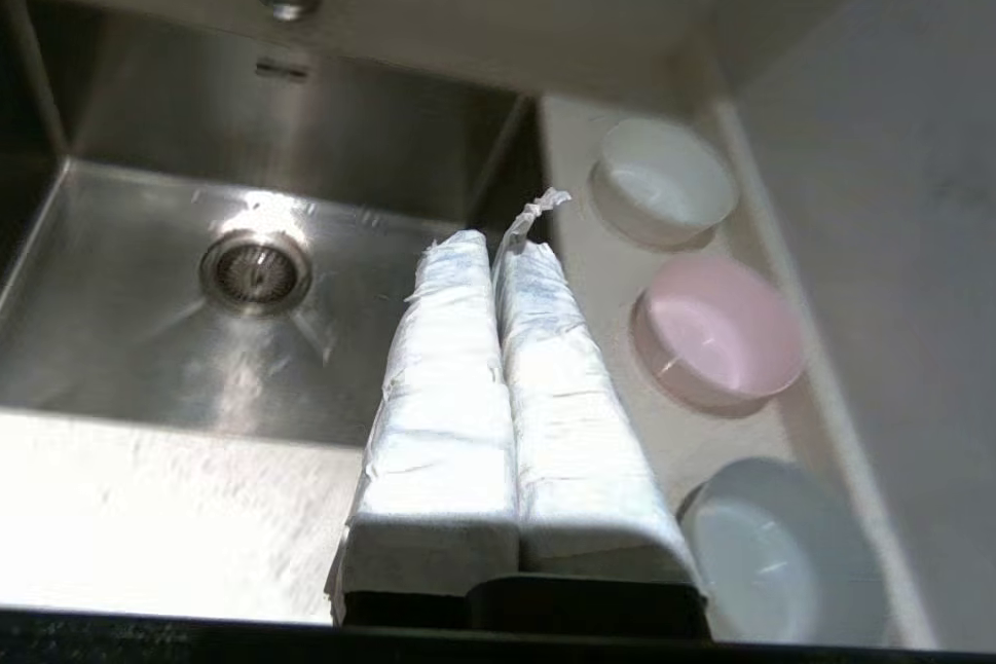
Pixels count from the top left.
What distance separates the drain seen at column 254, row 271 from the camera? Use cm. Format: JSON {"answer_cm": 71.0}
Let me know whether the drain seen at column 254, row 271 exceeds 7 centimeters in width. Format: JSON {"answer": true}
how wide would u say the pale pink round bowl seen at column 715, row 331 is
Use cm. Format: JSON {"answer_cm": 11.9}
